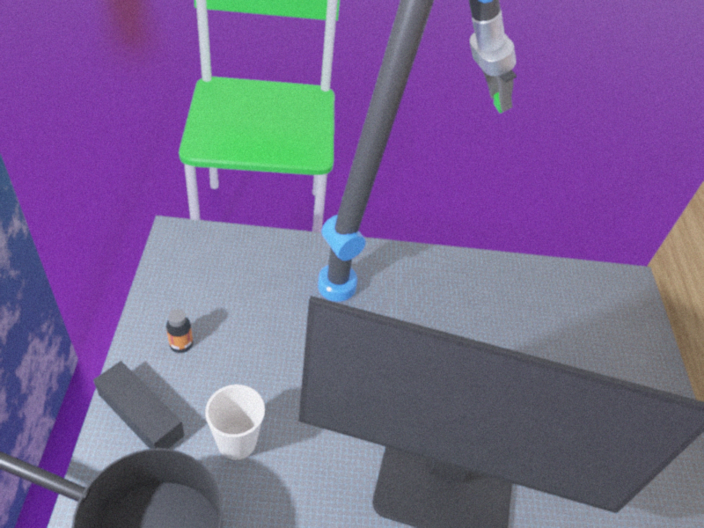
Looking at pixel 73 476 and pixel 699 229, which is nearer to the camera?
pixel 73 476

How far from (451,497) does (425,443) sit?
13.4 centimetres

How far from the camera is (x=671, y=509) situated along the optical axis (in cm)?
111.2

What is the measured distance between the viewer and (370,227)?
239.5 cm

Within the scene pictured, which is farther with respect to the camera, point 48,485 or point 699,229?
point 699,229

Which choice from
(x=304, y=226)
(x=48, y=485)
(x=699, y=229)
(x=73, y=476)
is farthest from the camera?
(x=304, y=226)

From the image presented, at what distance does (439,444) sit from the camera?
3.290 feet

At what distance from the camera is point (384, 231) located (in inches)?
94.10

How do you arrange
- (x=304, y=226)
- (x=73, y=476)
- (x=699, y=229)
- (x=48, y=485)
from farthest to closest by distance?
(x=304, y=226) > (x=699, y=229) > (x=73, y=476) > (x=48, y=485)

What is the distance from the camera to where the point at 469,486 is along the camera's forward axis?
1093mm

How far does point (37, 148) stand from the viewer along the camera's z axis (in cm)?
249.3

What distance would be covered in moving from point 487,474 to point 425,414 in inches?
6.94

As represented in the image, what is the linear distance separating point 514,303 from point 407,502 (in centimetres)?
50.5

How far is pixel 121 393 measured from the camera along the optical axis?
3.590 ft

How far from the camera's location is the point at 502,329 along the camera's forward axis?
1330 millimetres

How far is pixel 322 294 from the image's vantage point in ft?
4.376

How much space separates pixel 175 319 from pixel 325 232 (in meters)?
0.315

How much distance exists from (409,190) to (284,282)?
1.292m

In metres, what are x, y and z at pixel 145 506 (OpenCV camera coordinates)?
(-0.320, 0.376, 1.023)

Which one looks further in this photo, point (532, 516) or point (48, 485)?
point (532, 516)

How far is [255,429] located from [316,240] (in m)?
0.526

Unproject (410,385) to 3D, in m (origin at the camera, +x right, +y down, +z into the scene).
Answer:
(0.081, 0.168, 0.908)

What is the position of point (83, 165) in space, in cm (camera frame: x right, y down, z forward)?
(-100.2, -36.9, 245.8)
